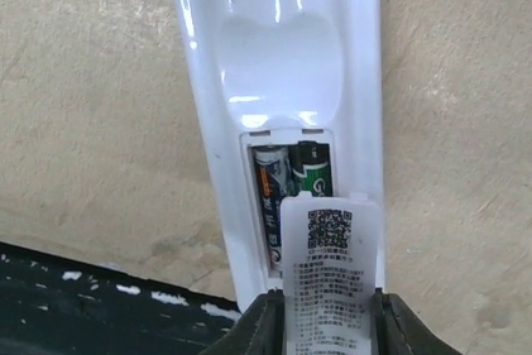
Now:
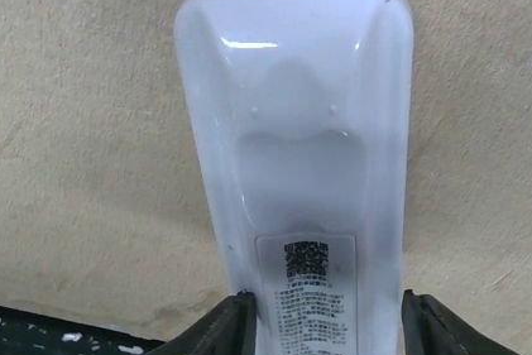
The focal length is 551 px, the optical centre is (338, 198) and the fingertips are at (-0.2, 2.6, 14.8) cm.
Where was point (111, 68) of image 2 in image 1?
out of view
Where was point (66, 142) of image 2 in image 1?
[68, 60]
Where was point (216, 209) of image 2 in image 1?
[204, 108]
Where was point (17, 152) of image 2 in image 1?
[23, 72]
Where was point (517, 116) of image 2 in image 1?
[487, 24]
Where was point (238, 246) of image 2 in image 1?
[224, 154]
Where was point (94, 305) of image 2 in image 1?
[93, 240]
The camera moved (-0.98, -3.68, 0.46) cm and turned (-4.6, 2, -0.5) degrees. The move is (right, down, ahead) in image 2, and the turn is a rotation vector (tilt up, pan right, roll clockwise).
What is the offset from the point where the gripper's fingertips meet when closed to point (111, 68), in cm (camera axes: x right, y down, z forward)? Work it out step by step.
Match in image 1: out of view, so can't triangulate
Depth by eye ≈ 13.0 cm
Right of the camera = (x − centre x) × depth ÷ focal length = (111 − 338) × 13.0 ÷ 551 = -5.4 cm
Down from the camera = (y − centre y) × depth ÷ focal length = (68 − 198) × 13.0 ÷ 551 = -3.1 cm
Offset = (right, down, depth) − fingertips = (-5.4, -3.1, 13.0) − (-0.2, 2.6, 14.8) = (-5.2, -5.7, -1.8) cm
Between the fingers? no
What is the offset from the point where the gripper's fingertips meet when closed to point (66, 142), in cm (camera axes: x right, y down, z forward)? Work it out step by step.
Match in image 1: (68, 60)
Lens distortion: small
With the camera's turn undone = (68, 60) rotated by (4.6, -2, 0.5) degrees = (38, 6)
Shift in y = 6 − 142 = -136 px
Pixels from centre = 6 − 198 = -192 px
Depth = (focal length × move down − pixels from centre × move ahead) ÷ shift = (551 × (-3.68) − (-192) × 0.46) ÷ (-136) = (-2027.68 − (-88.32)) ÷ (-136) = -1939.36 ÷ (-136) = 14.3 cm
Right of the camera = (x − centre x) × depth ÷ focal length = (66 − 338) × 14.3 ÷ 551 = -7.1 cm
Down from the camera = (y − centre y) × depth ÷ focal length = (142 − 198) × 14.3 ÷ 551 = -1.5 cm
Offset = (right, down, depth) − fingertips = (-7.1, -1.5, 14.3) − (-0.2, 2.6, 14.8) = (-6.9, -4.1, -0.5) cm
Between the fingers? no
